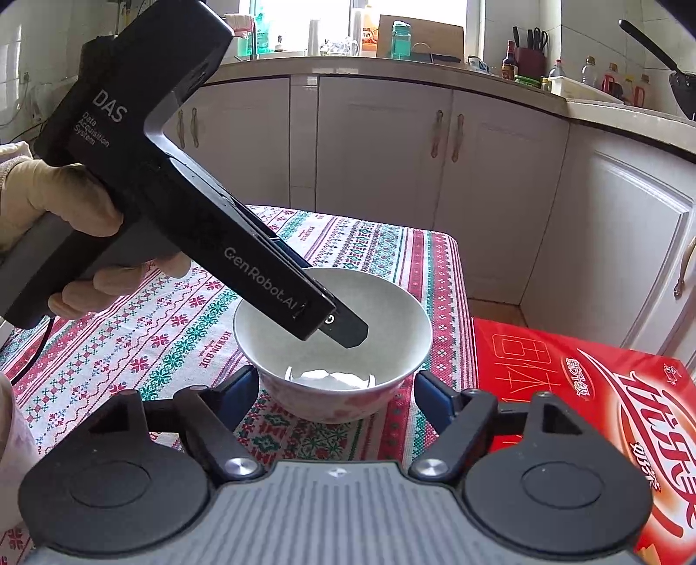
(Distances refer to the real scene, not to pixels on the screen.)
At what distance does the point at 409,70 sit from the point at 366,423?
87.2 cm

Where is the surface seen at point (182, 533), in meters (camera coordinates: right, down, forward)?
(-0.024, 0.036, 0.035)

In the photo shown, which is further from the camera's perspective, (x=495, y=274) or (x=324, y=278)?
(x=495, y=274)

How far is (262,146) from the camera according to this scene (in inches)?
36.55

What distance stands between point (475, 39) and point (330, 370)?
151.9 centimetres

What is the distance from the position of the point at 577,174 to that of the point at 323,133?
751 mm

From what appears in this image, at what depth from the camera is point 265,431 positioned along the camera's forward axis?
17.4 cm

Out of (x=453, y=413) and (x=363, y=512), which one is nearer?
(x=363, y=512)

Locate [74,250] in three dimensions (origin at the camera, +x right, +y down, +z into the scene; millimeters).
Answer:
(-124, -23, 114)

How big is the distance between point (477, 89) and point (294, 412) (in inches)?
35.73

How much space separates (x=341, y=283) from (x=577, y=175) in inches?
34.14

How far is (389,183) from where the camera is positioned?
0.928 m

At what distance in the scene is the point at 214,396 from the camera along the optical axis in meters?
0.102

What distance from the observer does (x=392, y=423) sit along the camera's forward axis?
0.609ft

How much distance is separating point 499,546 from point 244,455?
0.052 metres

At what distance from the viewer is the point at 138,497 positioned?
0.040 m

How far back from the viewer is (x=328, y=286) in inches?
8.56

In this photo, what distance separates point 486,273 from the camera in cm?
102.0

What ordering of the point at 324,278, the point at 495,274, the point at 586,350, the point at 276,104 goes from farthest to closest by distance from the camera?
the point at 495,274 > the point at 276,104 > the point at 586,350 > the point at 324,278

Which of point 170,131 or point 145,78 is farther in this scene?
point 170,131

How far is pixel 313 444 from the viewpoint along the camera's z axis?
170mm

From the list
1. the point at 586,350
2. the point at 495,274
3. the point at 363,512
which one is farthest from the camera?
the point at 495,274

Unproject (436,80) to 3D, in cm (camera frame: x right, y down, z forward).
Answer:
(26.6, -58.6, 69.6)
